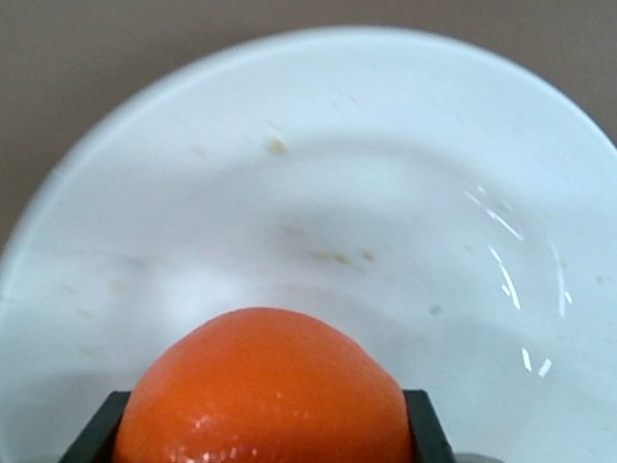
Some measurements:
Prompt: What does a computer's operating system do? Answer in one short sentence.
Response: It manages the computer's hardware and lets other programs run.

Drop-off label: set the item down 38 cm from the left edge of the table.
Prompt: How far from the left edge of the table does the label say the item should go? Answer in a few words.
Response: 38 cm

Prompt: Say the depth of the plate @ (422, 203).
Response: Approx. 195 mm.

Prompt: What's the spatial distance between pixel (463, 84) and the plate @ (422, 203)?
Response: Approx. 42 mm.

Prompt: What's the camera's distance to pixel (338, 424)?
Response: Approx. 124 mm.

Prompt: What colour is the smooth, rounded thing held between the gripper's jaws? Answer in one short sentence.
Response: It is orange.

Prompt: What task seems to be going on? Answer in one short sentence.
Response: The gripper seems to be picking up or putting down a rounded item over some dishware.

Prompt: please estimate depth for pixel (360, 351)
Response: Approx. 147 mm.

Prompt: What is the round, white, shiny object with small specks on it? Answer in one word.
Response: Plate

